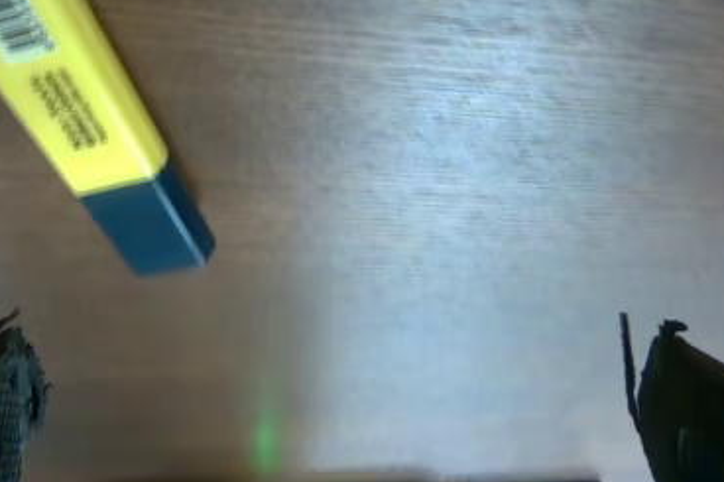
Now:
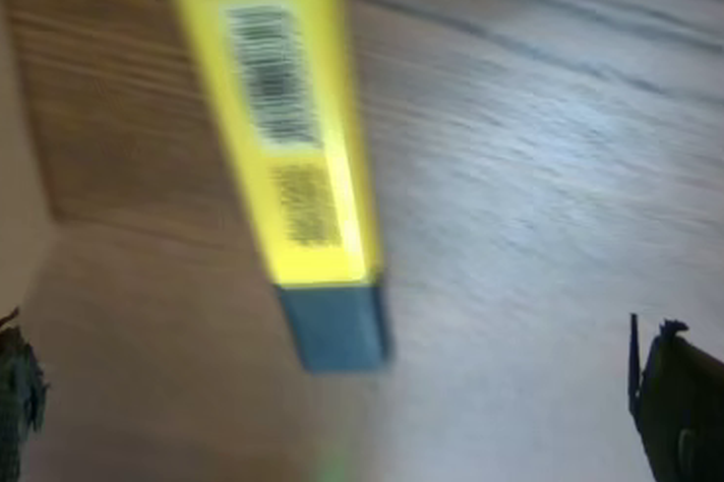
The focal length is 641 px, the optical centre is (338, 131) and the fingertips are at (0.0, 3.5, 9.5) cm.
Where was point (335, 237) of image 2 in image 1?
[102, 135]
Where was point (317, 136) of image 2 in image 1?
[46, 37]
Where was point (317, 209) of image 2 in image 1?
[76, 111]
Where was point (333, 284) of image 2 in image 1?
[123, 184]
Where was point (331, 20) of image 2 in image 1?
out of view
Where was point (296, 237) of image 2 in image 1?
[71, 143]
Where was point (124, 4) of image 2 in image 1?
out of view
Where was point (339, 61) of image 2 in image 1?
out of view
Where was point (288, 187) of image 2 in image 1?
[47, 95]
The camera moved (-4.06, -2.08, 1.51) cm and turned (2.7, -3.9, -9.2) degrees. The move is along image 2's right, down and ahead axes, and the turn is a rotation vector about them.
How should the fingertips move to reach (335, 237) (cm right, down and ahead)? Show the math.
In image 1: (102, 135)
Lens distortion: small
With the camera's turn undone = (102, 135) rotated by (-2.7, 3.9, 9.2) degrees = (150, 131)
Disparity in x = 150 − 335 = -185 px
Pixels from centre = 150 − 338 = -188 px
Depth = (focal length × move right − pixels from centre × move ahead) / disparity = (641 × (-4.06) − (-188) × 1.51) / (-185) = (-2602.46 − (-283.88)) / (-185) = -2318.58 / (-185) = 12.5 cm
Right of the camera = (x − centre x) × depth / focal length = (335 − 338) × 12.5 / 641 = -0.1 cm
Down from the camera = (y − centre y) × depth / focal length = (237 − 131) × 12.5 / 641 = 2.1 cm
From the fingertips = (right, down, depth) − fingertips = (-0.1, 2.1, 12.5) − (0.0, 3.5, 9.5) = (-0.1, -1.4, 3.0) cm
Is that point where the fingertips would close? no
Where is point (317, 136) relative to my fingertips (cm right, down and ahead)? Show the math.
In image 1: (46, 37)
Lens distortion: small
With the camera's turn undone = (46, 37) rotated by (-2.7, 3.9, 9.2) degrees = (114, 29)
Disparity in x = 114 − 317 = -203 px
Pixels from centre = 114 − 338 = -224 px
Depth = (focal length × move right − pixels from centre × move ahead) / disparity = (641 × (-4.06) − (-224) × 1.51) / (-203) = (-2602.46 − (-338.24)) / (-203) = -2264.22 / (-203) = 11.2 cm
Right of the camera = (x − centre x) × depth / focal length = (317 − 338) × 11.2 / 641 = -0.4 cm
Down from the camera = (y − centre y) × depth / focal length = (136 − 131) × 11.2 / 641 = 0.1 cm
From the fingertips = (right, down, depth) − fingertips = (-0.4, 0.1, 11.2) − (0.0, 3.5, 9.5) = (-0.4, -3.4, 1.7) cm
Is that point where the fingertips would close? no
